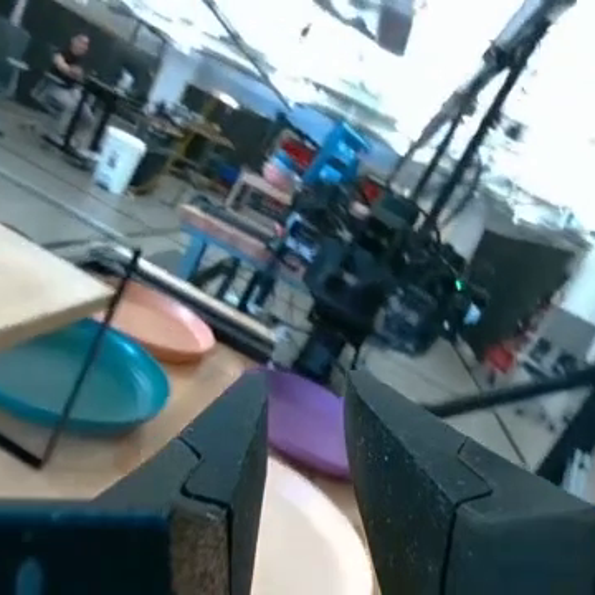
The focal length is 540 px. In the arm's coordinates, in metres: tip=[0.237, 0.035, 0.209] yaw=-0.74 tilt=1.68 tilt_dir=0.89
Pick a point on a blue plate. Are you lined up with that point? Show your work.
Blue plate: at (22, 379)
Where the gripper would land if lowered straight down: below the image
Error right in the image ≈ -0.141 m
Error up in the image ≈ 0.333 m
Image right, in the arm's axes = (cos(yaw), sin(yaw)) = (cos(-0.74), sin(-0.74)) = (0.738, -0.674)
Image up, in the arm's axes = (-sin(yaw), cos(yaw)) = (0.674, 0.738)
Move = error right * image right + error up * image up = -0.141 * (0.738, -0.674) + 0.333 * (0.674, 0.738) = (0.120, 0.341) m
Goal = tip + move = (0.237, 0.035) + (0.120, 0.341) = (0.357, 0.376) m
Distance to move = sqrt(0.120^2 + 0.341^2) = 0.361 m
Lined up (within 0.02 m)? 0.361 >= 0.02, so no
